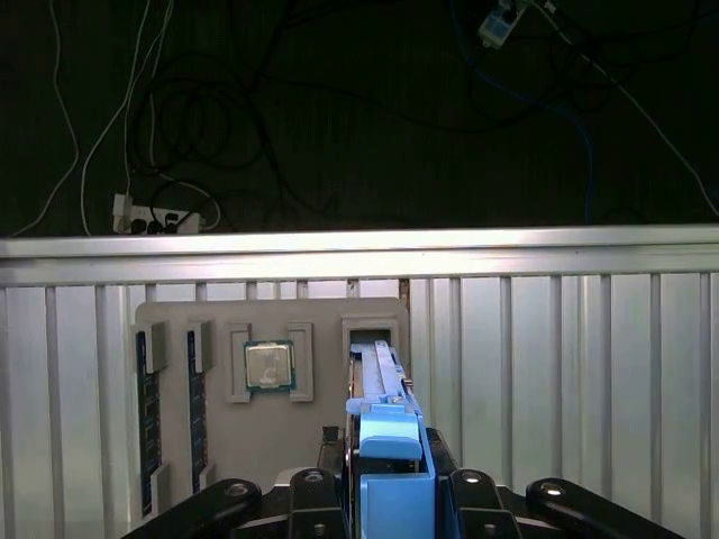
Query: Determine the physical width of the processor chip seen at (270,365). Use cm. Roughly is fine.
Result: From the image, the width of the processor chip seen at (270,365) is estimated at 4 cm.
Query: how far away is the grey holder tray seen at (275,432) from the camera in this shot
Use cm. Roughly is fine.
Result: The camera is separated from the grey holder tray seen at (275,432) by 34 cm.
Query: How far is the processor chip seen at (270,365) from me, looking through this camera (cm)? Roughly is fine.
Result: The camera is separated from the processor chip seen at (270,365) by 33 cm.
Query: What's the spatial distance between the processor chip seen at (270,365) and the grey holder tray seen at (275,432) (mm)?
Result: In the real scene, the processor chip seen at (270,365) and the grey holder tray seen at (275,432) are separated by 55 mm, point to point.
